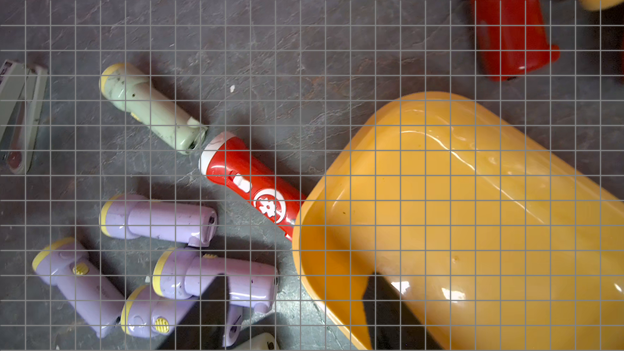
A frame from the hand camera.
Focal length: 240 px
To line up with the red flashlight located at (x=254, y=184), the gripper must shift left.
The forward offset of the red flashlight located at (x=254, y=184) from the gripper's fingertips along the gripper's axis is 12.0 cm.
